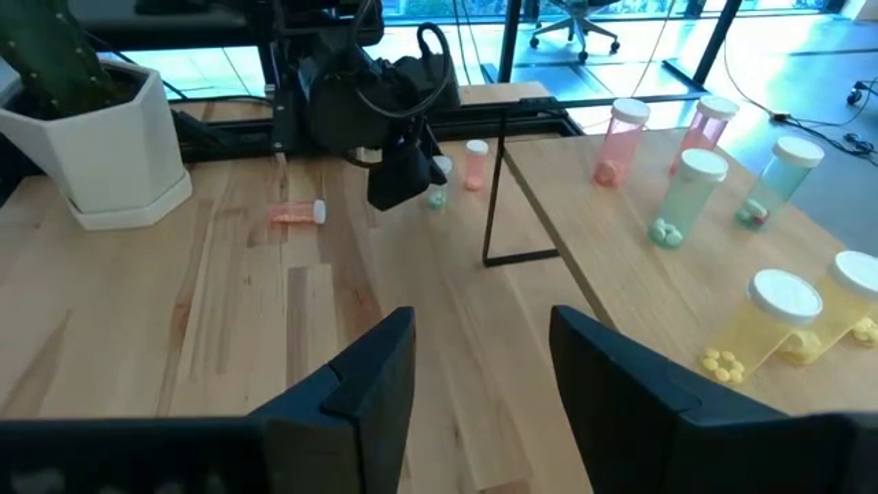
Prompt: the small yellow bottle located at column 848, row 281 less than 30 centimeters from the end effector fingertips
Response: yes

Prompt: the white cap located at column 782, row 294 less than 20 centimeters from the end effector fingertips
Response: yes

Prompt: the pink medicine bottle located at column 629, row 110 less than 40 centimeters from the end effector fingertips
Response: yes

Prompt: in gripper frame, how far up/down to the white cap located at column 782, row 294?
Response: down by 2.9 centimeters

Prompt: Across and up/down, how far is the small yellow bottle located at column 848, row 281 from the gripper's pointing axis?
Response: right by 17.0 centimeters, down by 2.9 centimeters

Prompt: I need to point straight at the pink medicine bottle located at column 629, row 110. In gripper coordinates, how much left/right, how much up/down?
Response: right by 11.4 centimeters, up by 3.7 centimeters

